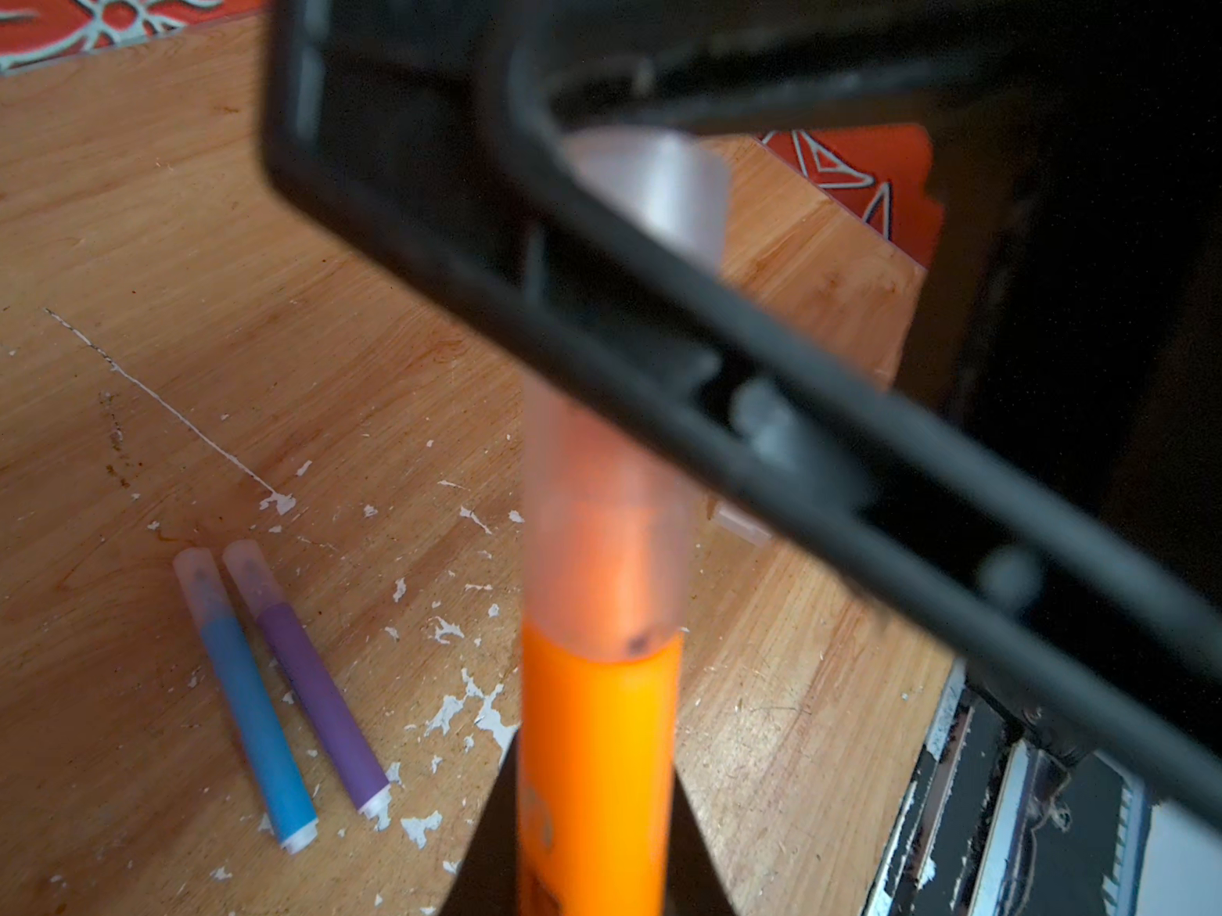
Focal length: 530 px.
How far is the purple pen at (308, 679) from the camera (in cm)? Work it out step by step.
Physical span ~ 13.4 cm
Edges: (233, 543), (381, 810)
Span in pixels = sqrt((381 - 233)**2 + (810 - 543)**2) = 305 px
Distance = focal length * physical span / span in pixels = 530 * 13.4 / 305 = 23.3 cm
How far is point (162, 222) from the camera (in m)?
0.34
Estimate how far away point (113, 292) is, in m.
0.31
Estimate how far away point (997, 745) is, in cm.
31.8
